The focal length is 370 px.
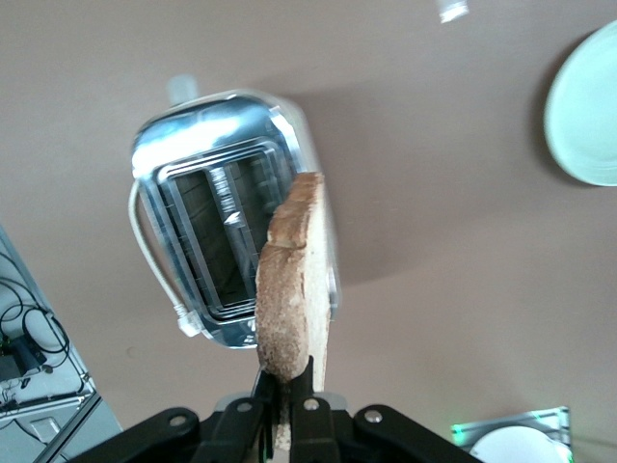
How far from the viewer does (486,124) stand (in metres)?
0.481

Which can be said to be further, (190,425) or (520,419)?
(520,419)

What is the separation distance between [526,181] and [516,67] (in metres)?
0.148

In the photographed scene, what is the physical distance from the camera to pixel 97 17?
45.3 cm

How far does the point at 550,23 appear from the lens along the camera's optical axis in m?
0.442

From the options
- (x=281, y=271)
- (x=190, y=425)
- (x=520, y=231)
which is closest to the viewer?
(x=190, y=425)

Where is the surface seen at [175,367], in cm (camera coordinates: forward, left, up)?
(62.3, 22.7, -22.0)

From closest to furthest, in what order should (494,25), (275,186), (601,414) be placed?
(275,186) < (494,25) < (601,414)

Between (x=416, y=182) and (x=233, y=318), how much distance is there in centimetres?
30.2

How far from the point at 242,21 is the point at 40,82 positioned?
276 mm

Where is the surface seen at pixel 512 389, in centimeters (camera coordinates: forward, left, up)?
(61.9, -33.6, -25.7)

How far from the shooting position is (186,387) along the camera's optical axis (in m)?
0.637

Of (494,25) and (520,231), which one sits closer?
(494,25)

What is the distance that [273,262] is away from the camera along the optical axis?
14.6 cm

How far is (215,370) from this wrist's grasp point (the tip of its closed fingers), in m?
0.511

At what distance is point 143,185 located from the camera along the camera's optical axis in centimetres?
33.7

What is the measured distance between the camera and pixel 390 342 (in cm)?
59.5

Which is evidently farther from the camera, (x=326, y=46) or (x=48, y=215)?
(x=48, y=215)

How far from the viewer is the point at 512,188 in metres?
0.508

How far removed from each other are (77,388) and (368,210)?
1603 mm

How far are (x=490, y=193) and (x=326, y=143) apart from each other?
236mm

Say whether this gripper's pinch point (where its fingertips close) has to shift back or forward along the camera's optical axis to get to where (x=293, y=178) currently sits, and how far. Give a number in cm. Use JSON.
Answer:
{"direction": "forward", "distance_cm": 16.4}

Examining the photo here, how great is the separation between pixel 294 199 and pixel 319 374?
0.088m

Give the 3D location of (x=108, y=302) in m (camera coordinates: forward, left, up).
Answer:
(0.586, 0.320, -0.105)

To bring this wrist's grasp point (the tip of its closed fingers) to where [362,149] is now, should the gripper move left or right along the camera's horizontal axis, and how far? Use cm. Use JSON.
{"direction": "right", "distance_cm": 7.7}

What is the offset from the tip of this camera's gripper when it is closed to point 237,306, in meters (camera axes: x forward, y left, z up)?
(0.209, 0.064, -0.008)

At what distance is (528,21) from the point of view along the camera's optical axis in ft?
1.449
